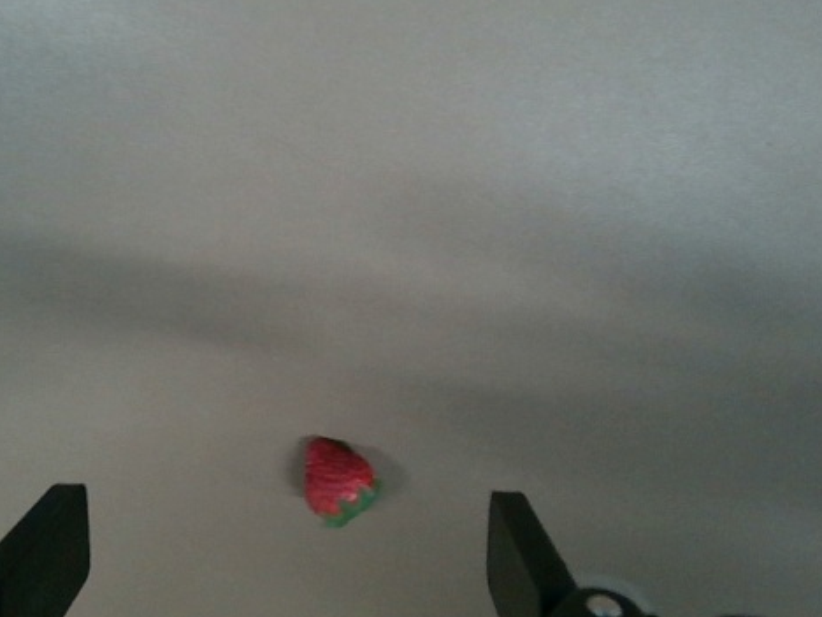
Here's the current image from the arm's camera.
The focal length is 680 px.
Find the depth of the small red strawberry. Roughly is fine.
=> 11 inches
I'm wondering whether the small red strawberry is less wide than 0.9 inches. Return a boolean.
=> false
